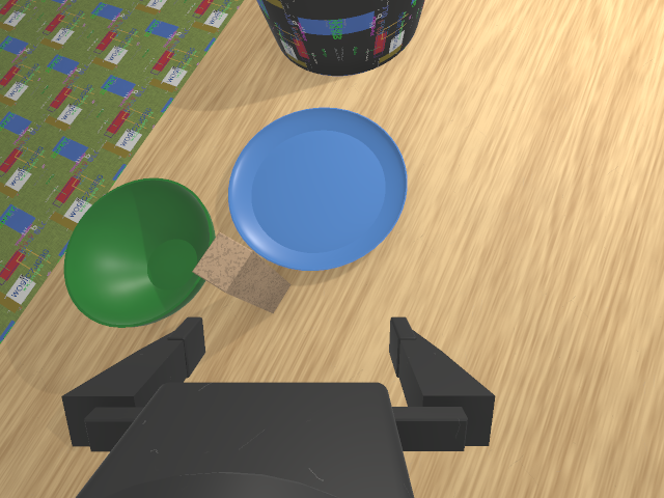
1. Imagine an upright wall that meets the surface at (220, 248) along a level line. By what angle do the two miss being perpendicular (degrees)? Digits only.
0
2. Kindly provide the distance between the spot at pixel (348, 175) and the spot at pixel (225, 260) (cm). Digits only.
21.5
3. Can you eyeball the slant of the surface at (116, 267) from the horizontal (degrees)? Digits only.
47
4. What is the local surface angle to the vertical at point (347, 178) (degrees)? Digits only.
90
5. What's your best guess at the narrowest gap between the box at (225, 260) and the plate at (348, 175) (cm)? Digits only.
0.9
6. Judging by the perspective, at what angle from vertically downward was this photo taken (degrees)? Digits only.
19
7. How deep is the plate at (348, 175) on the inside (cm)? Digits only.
1.4
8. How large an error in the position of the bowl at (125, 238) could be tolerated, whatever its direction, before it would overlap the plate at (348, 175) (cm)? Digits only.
3.0
